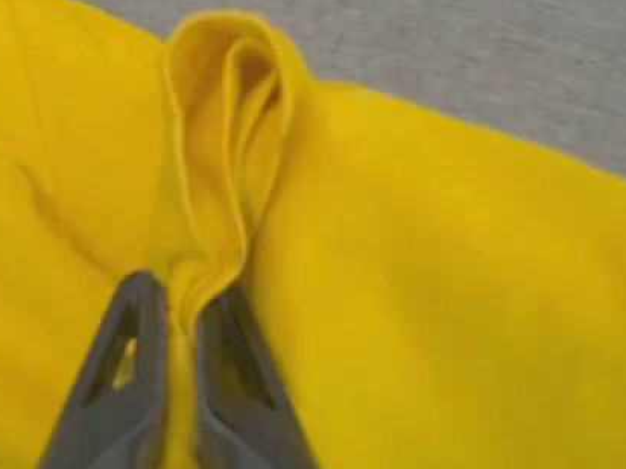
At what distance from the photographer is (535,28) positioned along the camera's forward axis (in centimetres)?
17.8

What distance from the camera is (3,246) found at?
0.489 ft

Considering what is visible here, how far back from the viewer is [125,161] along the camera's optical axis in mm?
154

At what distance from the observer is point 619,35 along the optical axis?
0.176m

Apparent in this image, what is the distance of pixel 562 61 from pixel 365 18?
0.043 m

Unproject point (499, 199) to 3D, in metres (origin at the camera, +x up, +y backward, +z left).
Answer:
(0.006, -0.142, -0.032)

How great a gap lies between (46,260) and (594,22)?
12.8cm

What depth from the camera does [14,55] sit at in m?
0.161

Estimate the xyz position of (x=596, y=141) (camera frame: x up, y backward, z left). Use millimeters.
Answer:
(19, -171, -58)

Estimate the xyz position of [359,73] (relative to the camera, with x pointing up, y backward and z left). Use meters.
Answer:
(0.037, -0.179, -0.010)

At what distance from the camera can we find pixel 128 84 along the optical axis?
0.517ft

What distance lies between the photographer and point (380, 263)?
13.3cm

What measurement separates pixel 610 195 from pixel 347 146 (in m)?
0.048

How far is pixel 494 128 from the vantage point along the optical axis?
0.173 m

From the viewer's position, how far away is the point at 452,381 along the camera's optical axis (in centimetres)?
13.4

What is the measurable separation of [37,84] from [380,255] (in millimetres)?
86

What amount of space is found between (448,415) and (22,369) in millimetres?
81
